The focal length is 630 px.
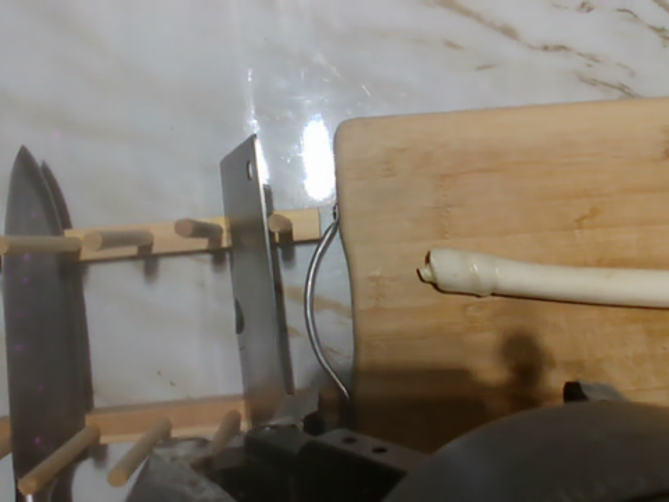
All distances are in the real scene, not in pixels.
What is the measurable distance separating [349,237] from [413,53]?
12.7cm

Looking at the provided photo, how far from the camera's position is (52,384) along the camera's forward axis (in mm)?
363

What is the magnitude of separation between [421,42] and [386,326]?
183 millimetres

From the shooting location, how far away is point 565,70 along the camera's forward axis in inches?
16.21

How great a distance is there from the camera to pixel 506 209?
0.391 metres

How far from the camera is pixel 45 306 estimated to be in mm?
363

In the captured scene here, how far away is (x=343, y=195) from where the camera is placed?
388 mm

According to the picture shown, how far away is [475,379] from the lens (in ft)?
1.281

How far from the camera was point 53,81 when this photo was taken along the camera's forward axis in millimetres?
398

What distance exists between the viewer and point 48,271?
14.37 inches

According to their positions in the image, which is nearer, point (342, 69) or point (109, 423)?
point (109, 423)

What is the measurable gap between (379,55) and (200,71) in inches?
4.54

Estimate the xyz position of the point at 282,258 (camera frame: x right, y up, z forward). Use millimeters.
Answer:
(-33, -5, 403)

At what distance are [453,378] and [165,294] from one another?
188 mm

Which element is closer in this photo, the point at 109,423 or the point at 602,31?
the point at 109,423

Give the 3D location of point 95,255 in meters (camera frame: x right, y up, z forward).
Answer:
(-0.145, -0.003, 0.382)

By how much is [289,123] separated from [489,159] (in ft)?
0.420

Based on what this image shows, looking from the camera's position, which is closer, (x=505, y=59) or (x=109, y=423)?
(x=109, y=423)

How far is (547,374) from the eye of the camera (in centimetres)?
39.2

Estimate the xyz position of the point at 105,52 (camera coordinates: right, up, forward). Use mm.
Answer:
(-145, 125, 400)

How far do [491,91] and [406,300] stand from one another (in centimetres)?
14.7
